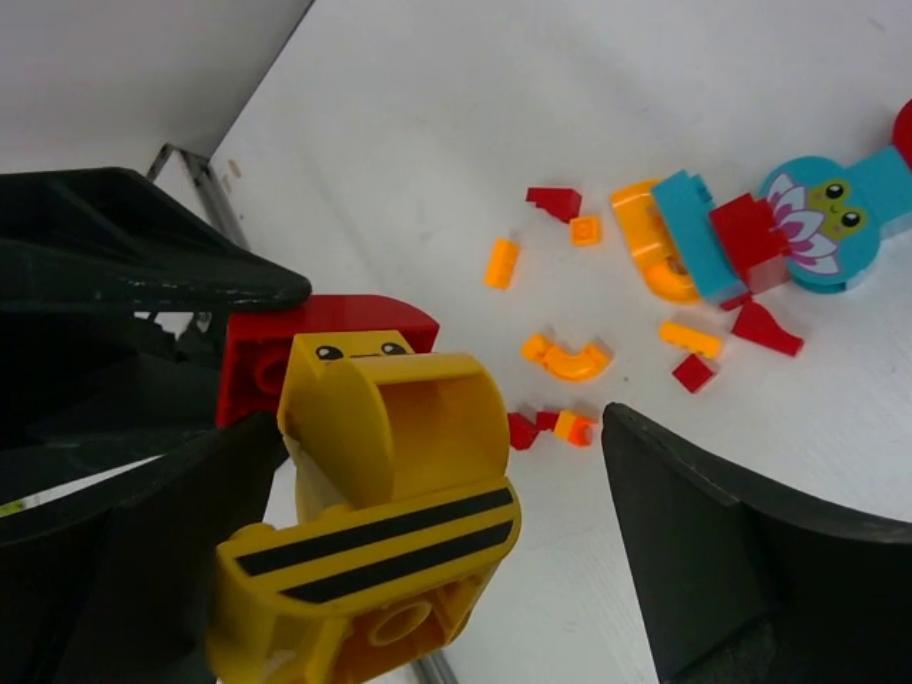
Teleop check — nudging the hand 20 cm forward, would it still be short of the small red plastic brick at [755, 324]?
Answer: No.
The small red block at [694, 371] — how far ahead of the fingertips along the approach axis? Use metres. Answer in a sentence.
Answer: The forward distance from the fingertips along the gripper's pointing direction to the small red block at [694, 371] is 0.101 m.
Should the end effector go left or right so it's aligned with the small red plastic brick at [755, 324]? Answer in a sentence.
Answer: Horizontally, the small red plastic brick at [755, 324] is offset from the gripper to the right.
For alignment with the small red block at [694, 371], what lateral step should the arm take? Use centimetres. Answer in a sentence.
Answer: Taken left-right from the claw, the small red block at [694, 371] is located 13.2 cm right.
